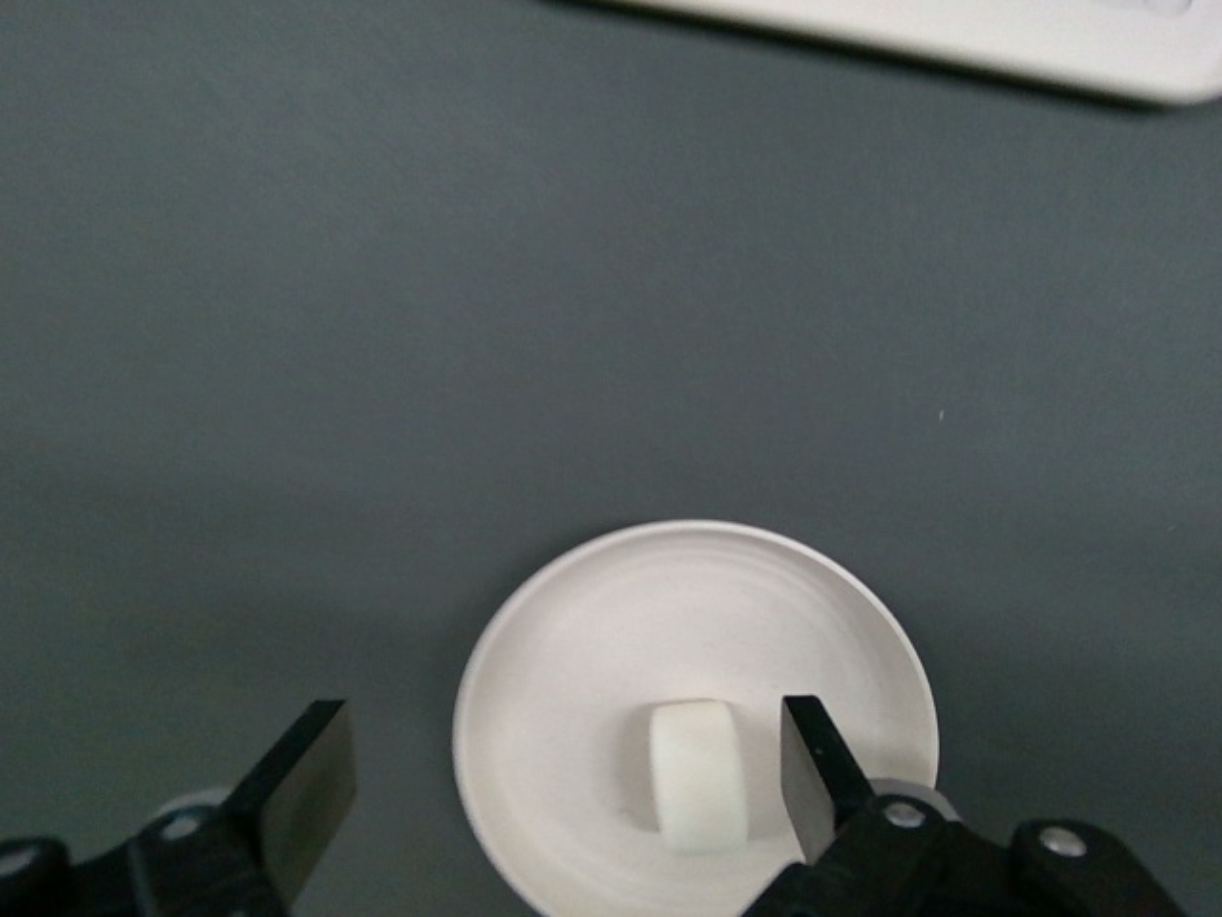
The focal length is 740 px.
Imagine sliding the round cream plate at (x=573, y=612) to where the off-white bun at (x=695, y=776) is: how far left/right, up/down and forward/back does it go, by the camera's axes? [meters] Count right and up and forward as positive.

+0.051, -0.068, -0.002

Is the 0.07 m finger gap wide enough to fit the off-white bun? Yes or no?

Yes

